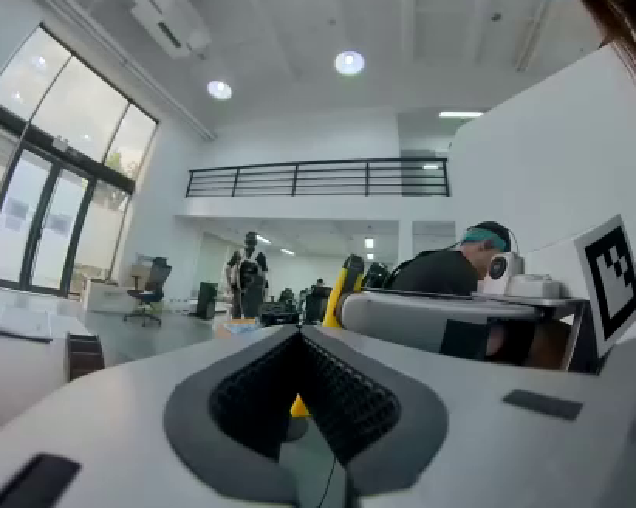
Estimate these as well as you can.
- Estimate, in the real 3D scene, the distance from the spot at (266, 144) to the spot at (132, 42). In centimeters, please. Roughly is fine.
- 352 cm
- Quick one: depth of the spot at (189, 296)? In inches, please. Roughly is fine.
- 214 in
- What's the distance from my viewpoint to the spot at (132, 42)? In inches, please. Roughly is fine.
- 94 in
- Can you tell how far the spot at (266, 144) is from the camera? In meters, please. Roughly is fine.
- 4.66 m
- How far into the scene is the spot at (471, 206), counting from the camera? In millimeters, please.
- 2936 mm
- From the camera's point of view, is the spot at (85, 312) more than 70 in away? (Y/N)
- Y
